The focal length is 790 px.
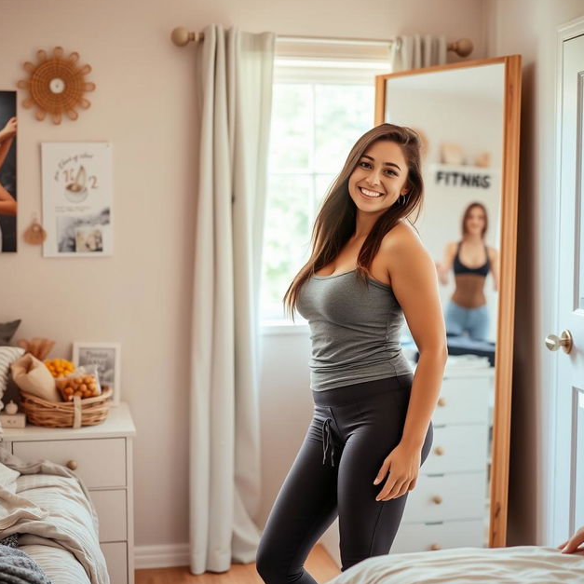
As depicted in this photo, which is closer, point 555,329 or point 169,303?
point 555,329

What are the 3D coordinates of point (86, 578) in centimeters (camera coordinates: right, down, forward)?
(-49, 69, 190)

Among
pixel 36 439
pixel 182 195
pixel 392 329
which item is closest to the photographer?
pixel 392 329

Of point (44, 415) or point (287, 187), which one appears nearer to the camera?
point (44, 415)

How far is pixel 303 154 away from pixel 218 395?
110cm

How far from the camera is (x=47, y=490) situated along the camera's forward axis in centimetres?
235

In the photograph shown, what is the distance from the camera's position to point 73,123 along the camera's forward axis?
10.1ft

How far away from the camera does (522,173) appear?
298cm

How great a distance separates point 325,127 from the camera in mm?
3404

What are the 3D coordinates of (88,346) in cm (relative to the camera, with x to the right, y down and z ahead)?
(-80, 22, 311)

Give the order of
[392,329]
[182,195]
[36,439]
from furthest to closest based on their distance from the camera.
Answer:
[182,195], [36,439], [392,329]

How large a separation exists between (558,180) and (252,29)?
1339 millimetres

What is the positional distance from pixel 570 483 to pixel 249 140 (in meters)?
1.73

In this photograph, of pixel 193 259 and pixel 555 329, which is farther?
pixel 193 259

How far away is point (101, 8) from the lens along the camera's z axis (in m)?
3.04

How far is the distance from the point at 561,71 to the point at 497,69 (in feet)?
1.22

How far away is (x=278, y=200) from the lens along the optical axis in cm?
342

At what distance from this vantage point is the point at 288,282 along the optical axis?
3451mm

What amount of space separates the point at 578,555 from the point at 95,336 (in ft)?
7.11

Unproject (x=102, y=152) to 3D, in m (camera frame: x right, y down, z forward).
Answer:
(-0.74, -0.54, 3.08)

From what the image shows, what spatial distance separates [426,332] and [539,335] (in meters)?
1.17

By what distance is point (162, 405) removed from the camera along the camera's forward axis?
10.5 feet

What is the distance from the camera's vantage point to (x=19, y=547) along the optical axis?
194 cm
